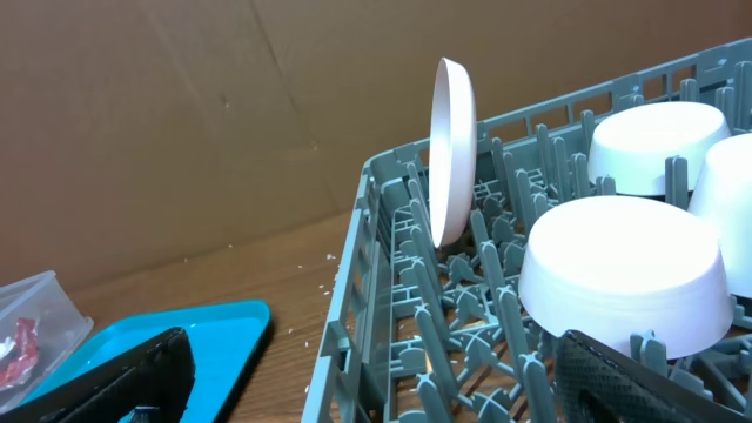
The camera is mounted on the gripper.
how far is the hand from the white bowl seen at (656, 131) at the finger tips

Roughly 36.1 centimetres

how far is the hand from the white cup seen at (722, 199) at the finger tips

Roughly 25.3 centimetres

